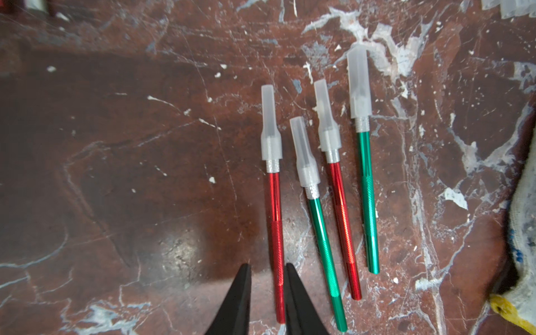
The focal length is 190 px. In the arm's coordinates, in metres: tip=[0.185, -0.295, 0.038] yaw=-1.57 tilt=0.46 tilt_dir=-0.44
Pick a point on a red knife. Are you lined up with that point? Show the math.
Red knife: pixel (275, 231)
Where the gripper would land: (257, 245)
Error right in the picture ≈ 0.010 m
Error up in the picture ≈ 0.010 m
Picture right, in the arm's axes = (cos(yaw), sin(yaw)) = (cos(-1.57), sin(-1.57)) = (0.001, -1.000)
Picture up, in the arm's axes = (-sin(yaw), cos(yaw)) = (1.000, 0.001)
Move = error right × picture right + error up × picture up = 0.010 × (0.001, -1.000) + 0.010 × (1.000, 0.001) = (0.010, -0.010) m
New position = tip + move = (0.185, -0.295) + (0.010, -0.010) = (0.195, -0.305) m
Distance to move = √(0.010² + (-0.010)²) = 0.014 m
Lined up (within 0.02 m)? 0.014 < 0.02, so yes
